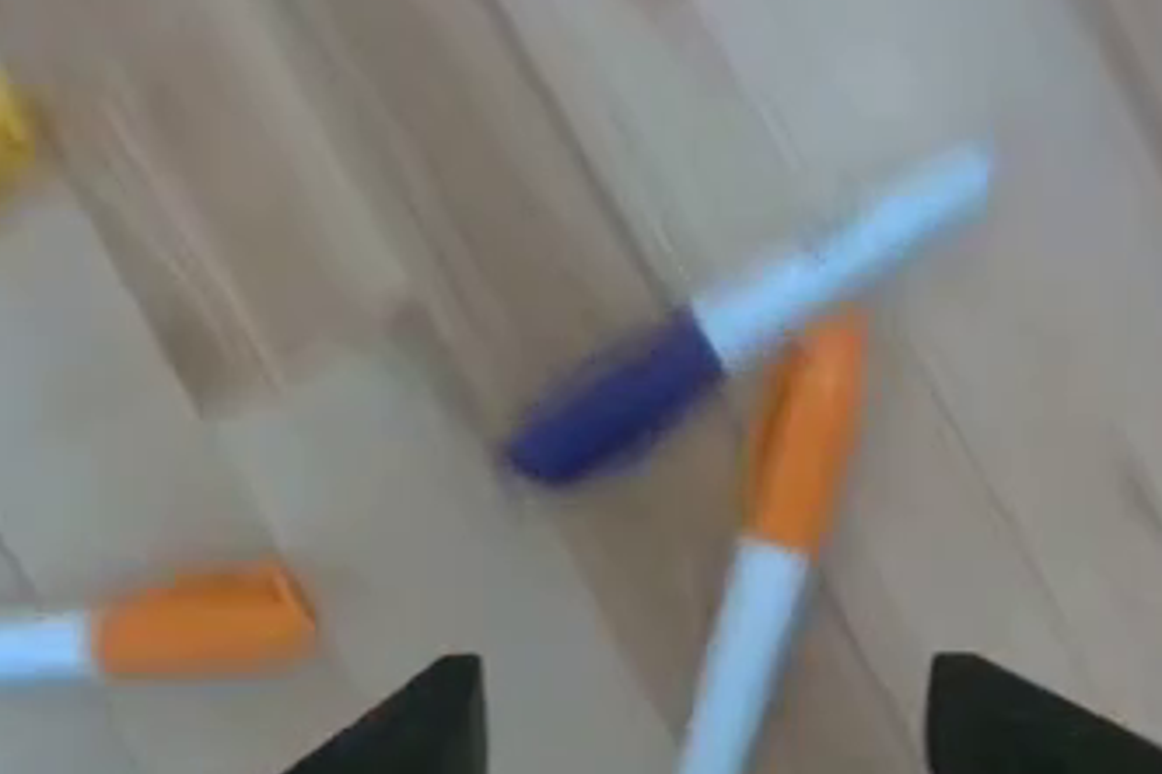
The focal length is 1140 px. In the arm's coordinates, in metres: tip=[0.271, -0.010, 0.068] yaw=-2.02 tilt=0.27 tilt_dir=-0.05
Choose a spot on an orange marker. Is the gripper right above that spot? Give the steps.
Orange marker: at (768, 562)
Where the gripper would land: (715, 554)
Error right in the picture ≈ 0.009 m
Error up in the picture ≈ 0.001 m
Picture right, in the arm's axes = (cos(yaw), sin(yaw)) = (cos(-2.02), sin(-2.02)) = (-0.434, -0.901)
Picture up, in the arm's axes = (-sin(yaw), cos(yaw)) = (0.901, -0.434)
Move = error right × picture right + error up × picture up = 0.009 × (-0.434, -0.901) + 0.001 × (0.901, -0.434) = (-0.003, -0.009) m
Target = tip + move = (0.271, -0.010) + (-0.003, -0.009) = (0.268, -0.019) m
Length of the move = √((-0.003)² + (-0.009)²) = 0.009 m
Lined up (within 0.02 m)? 0.009 < 0.02, so yes
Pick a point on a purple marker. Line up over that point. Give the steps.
Purple marker: at (666, 369)
Where the gripper would land: (715, 554)
Error right in the picture ≈ -0.008 m
Error up in the picture ≈ 0.031 m
Picture right, in the arm's axes = (cos(yaw), sin(yaw)) = (cos(-2.02), sin(-2.02)) = (-0.434, -0.901)
Picture up, in the arm's axes = (-sin(yaw), cos(yaw)) = (0.901, -0.434)
Move = error right × picture right + error up × picture up = -0.008 × (-0.434, -0.901) + 0.031 × (0.901, -0.434) = (0.031, -0.006) m
Target = tip + move = (0.271, -0.010) + (0.031, -0.006) = (0.302, -0.016) m
Length of the move = √(0.031² + (-0.006)²) = 0.032 m
Lined up before moving (within 0.02 m)? 0.032 ≥ 0.02, so no
